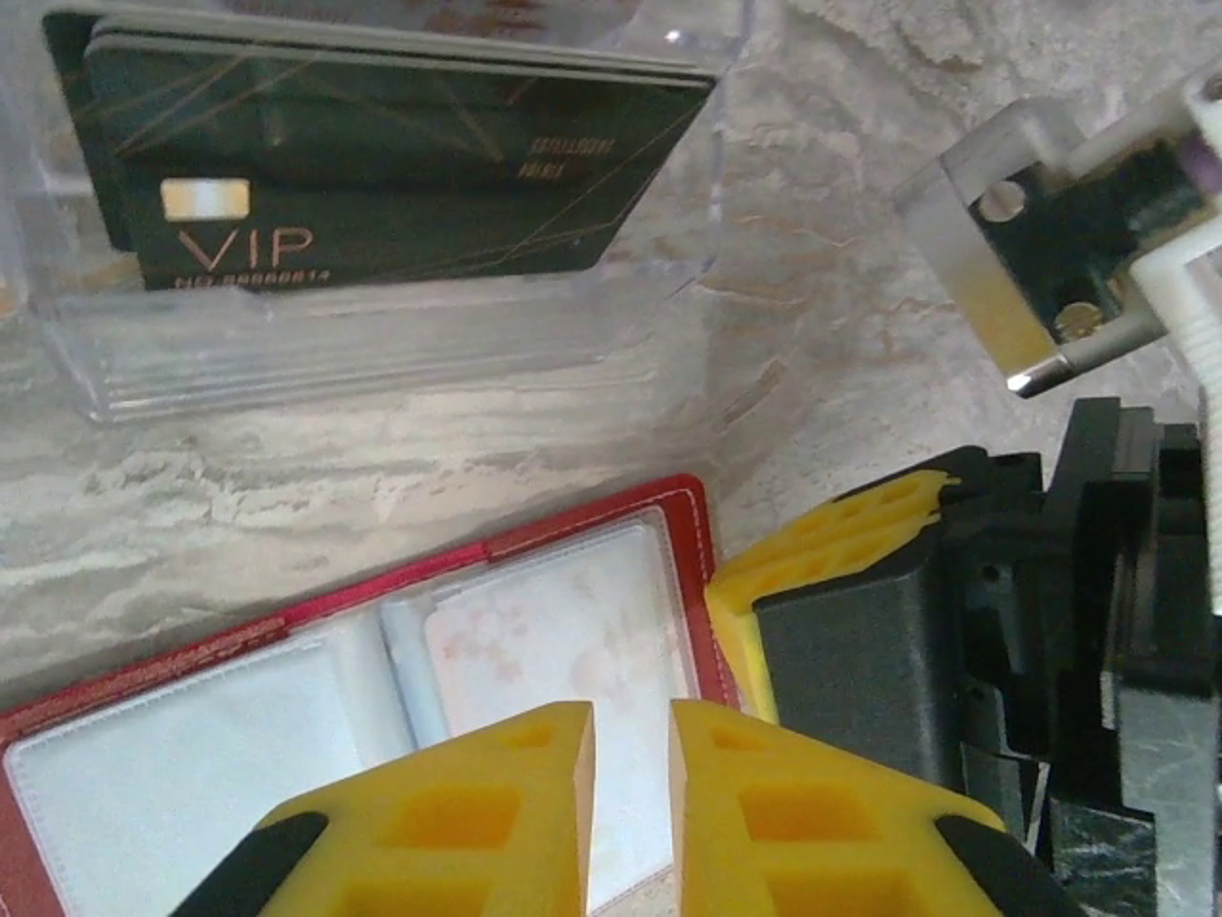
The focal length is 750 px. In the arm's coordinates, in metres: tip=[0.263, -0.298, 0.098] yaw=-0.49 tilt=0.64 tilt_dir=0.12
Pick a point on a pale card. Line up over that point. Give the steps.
Pale card: pixel (558, 637)
Spot straight below the gripper: (443, 594)
Gap right in the image ~ 0.026 m
Gap up in the image ~ -0.013 m
Image right, in the arm's axes = (cos(yaw), sin(yaw)) = (cos(-0.49), sin(-0.49)) = (0.882, -0.471)
Image up, in the arm's axes = (-sin(yaw), cos(yaw)) = (0.471, 0.882)
Move = gap right * image right + gap up * image up = 0.026 * (0.882, -0.471) + (-0.013) * (0.471, 0.882) = (0.017, -0.024) m
New position = tip + move = (0.263, -0.298) + (0.017, -0.024) = (0.280, -0.322) m
Distance to move = sqrt(0.017**2 + (-0.024)**2) = 0.029 m
Lined up already (within 0.02 m)? 0.029 >= 0.02, so no
